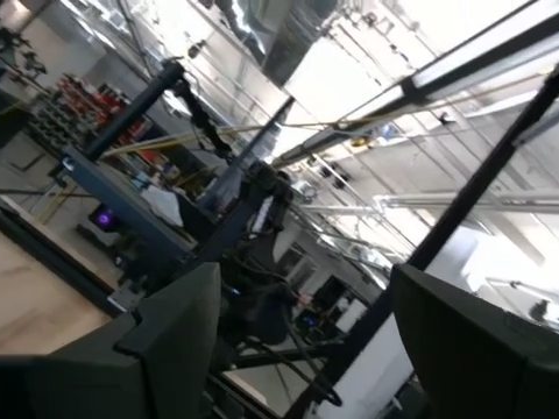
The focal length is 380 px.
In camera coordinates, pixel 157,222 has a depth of 29.7 inches.
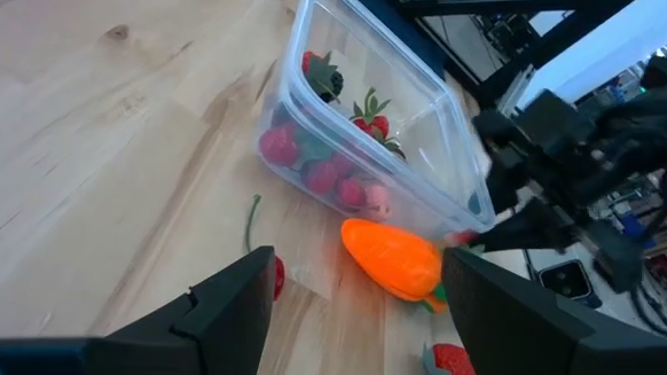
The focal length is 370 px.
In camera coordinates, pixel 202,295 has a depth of 2.8 inches.
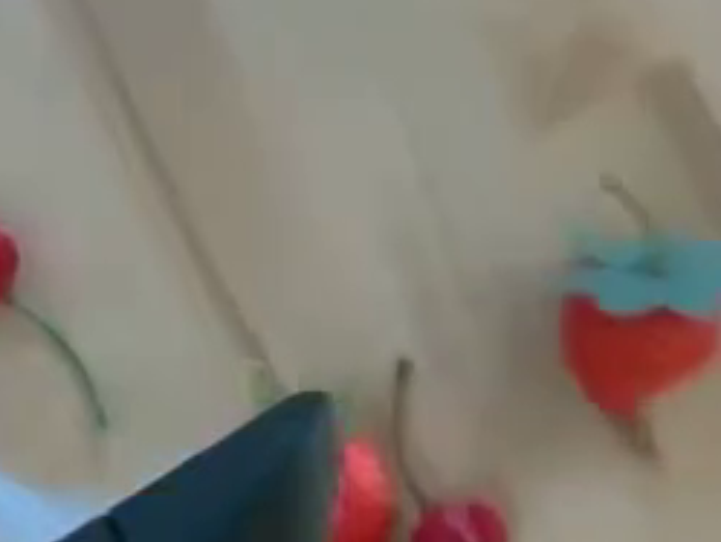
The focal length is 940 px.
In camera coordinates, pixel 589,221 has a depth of 8.1 inches.
